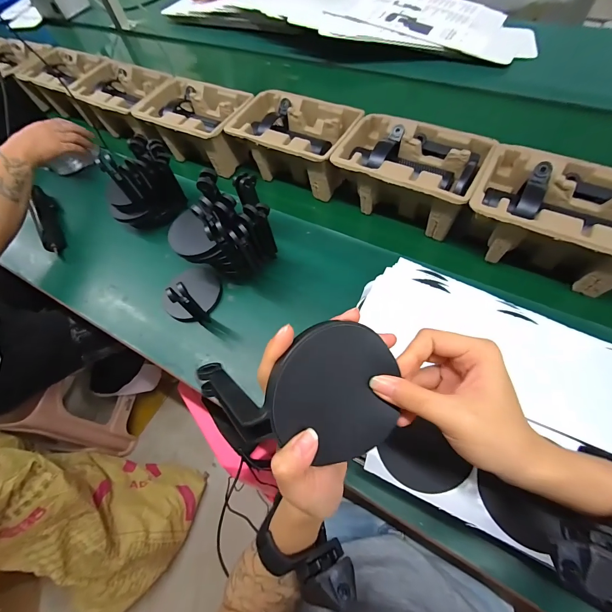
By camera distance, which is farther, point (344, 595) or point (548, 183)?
point (548, 183)

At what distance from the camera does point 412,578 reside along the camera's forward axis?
1.244 feet

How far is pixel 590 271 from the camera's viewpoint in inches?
17.06

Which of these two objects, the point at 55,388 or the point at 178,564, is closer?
the point at 55,388

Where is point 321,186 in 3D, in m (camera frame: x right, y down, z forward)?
(0.028, -0.221, 0.596)

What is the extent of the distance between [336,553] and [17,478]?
0.744 meters

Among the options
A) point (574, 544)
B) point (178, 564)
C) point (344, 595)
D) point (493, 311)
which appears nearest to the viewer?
point (574, 544)

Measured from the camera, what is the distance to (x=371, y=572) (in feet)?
1.227

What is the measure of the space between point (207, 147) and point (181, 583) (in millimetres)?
1213

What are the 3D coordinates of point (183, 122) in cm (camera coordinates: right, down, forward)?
(-23.2, -35.0, 61.0)

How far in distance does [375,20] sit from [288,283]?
74.9cm

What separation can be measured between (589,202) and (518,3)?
1439 millimetres

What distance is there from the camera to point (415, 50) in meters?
0.823

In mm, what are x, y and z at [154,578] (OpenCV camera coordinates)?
(-432, 775, 915)

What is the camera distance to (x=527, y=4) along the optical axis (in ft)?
4.191

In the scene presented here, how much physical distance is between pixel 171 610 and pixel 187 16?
72.68 inches

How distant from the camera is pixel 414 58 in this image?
0.856 meters

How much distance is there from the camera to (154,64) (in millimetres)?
1210

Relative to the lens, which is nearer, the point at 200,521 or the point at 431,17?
the point at 431,17

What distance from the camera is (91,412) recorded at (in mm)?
1211

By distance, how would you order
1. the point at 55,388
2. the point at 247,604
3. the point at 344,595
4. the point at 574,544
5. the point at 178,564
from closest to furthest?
the point at 574,544 → the point at 344,595 → the point at 247,604 → the point at 55,388 → the point at 178,564

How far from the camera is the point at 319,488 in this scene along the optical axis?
0.216 metres

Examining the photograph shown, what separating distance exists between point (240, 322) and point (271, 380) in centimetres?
33.6
